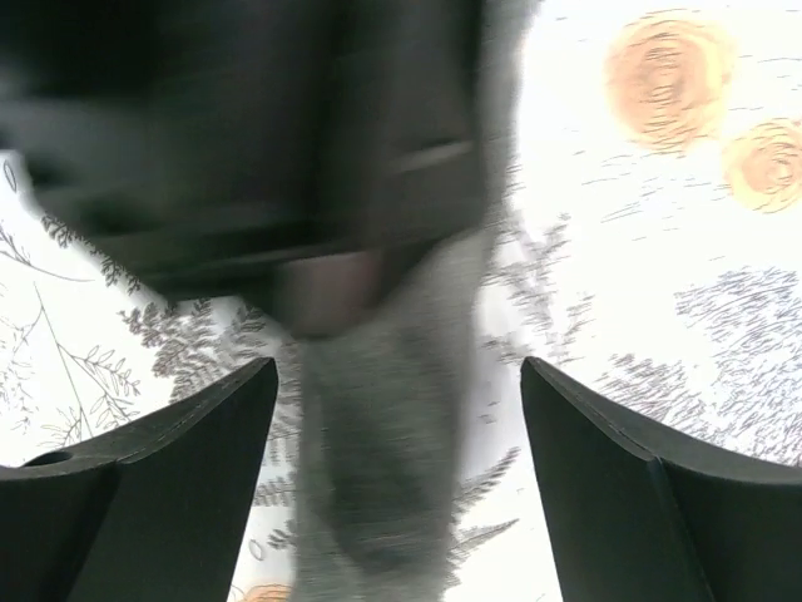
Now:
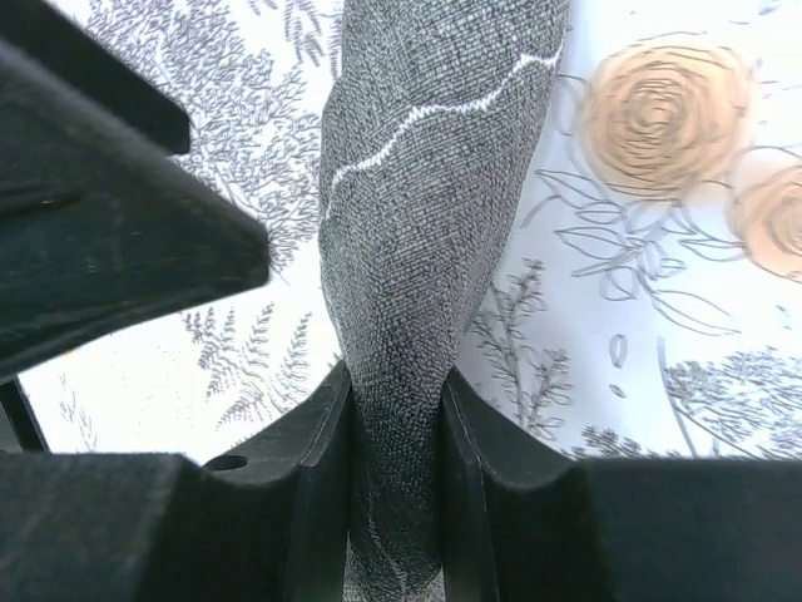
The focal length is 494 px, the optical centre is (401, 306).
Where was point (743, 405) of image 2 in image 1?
[729, 312]
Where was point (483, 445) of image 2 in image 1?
on the gripper
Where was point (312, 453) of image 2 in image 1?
on the gripper
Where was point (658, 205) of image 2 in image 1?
[667, 156]
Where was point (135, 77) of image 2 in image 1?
moved
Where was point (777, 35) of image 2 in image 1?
[750, 19]
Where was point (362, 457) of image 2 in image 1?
moved
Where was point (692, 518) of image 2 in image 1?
on the gripper
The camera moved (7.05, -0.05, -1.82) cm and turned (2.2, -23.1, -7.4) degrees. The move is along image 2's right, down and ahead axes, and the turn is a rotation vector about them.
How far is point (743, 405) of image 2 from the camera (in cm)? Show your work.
In image 1: (729, 312)
Lens distortion: small
Without the rotation = (729, 312) rotated by (-2.2, 23.1, 7.4) degrees = (1146, 421)
Disparity in x = 1146 - 743 = 403 px
Pixels from centre = 1146 - 401 = 745 px
Depth = (focal length · move right - pixels from centre · move ahead) / disparity = (494 · 7.05 - 745 · (-1.82)) / 403 = (3482.7 - (-1355.9)) / 403 = 4838.6 / 403 = 12.0 cm
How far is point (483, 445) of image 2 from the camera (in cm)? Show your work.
In image 1: it moves with the camera, so can't triangulate
Depth ≈ 8.3 cm
